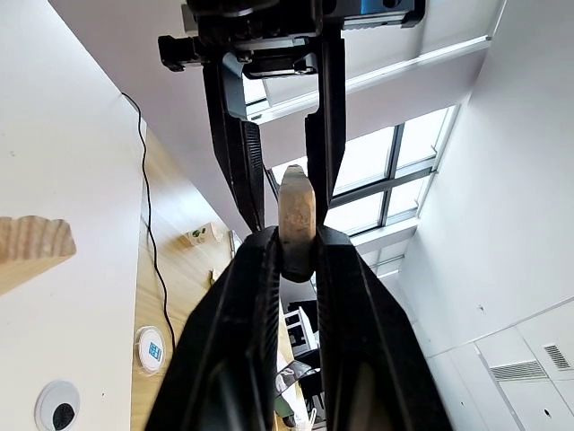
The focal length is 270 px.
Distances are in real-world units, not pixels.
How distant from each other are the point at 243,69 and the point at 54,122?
0.536 metres

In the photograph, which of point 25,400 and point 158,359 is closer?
point 25,400

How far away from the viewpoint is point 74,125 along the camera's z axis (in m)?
0.546

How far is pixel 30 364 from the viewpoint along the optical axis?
1.043 feet

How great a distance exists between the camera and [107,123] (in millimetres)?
662

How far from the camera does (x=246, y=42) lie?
0.124m

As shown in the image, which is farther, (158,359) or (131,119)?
(131,119)

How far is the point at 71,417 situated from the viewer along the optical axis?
343 mm

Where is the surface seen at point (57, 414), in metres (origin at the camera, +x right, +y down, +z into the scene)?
(-0.288, 0.234, 0.327)

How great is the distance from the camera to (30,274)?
8.9 cm

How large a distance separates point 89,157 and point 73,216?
0.161m

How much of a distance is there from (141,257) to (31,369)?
0.333 meters

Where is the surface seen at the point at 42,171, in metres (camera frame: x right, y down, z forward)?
(-0.398, -0.078, 0.429)

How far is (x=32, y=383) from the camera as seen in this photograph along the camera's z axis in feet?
1.027

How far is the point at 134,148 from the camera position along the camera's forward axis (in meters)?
0.747

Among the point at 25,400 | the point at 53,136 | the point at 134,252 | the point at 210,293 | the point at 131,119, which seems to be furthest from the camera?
the point at 131,119

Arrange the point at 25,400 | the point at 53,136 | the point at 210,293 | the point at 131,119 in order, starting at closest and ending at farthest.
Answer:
the point at 210,293, the point at 25,400, the point at 53,136, the point at 131,119

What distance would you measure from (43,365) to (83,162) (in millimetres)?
371

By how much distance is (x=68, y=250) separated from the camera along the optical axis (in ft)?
0.301

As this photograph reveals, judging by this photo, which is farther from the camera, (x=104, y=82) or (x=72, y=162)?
(x=104, y=82)

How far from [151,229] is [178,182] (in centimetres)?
37.0

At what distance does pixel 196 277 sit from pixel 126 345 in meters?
0.428

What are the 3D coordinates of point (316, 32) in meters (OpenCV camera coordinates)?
(0.009, -0.078, 0.113)
